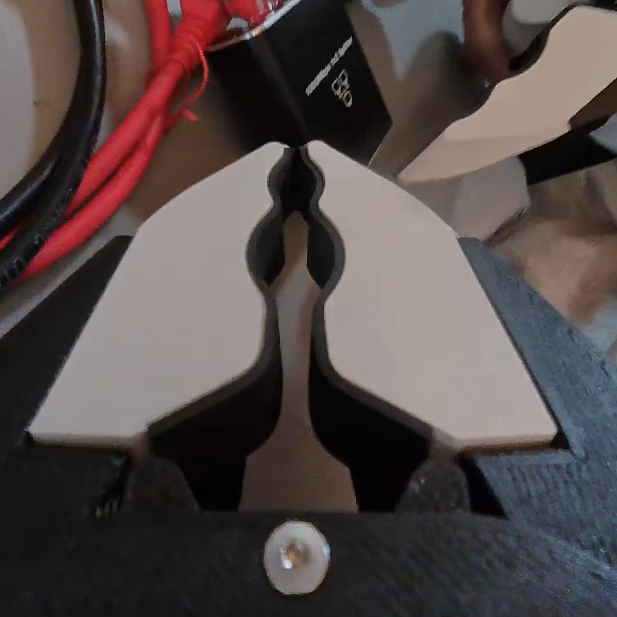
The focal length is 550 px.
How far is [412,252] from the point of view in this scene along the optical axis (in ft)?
0.30

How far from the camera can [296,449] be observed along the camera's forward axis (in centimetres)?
17.6

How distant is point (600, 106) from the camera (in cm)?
16.5

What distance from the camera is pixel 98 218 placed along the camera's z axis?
0.13 meters

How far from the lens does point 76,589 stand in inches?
2.17
